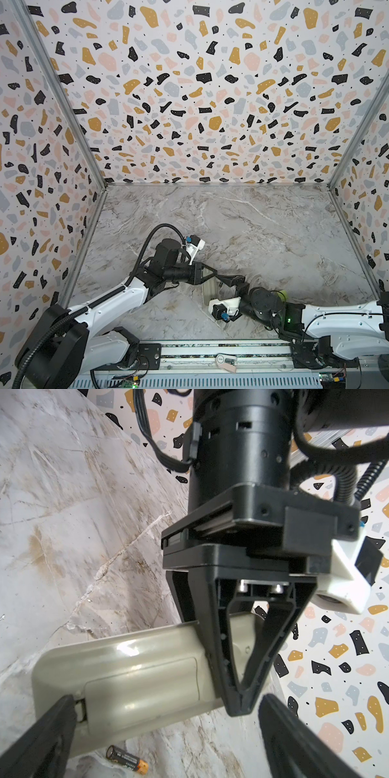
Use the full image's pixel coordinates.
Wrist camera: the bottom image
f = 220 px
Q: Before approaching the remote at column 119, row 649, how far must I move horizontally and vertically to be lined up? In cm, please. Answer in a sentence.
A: That's 2.3 centimetres to the left and 1.2 centimetres up.
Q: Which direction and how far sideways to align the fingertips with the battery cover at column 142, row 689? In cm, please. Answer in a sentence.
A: It's 1.2 centimetres to the left.
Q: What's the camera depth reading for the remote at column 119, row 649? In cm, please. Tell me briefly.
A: Maybe 10.7 centimetres.
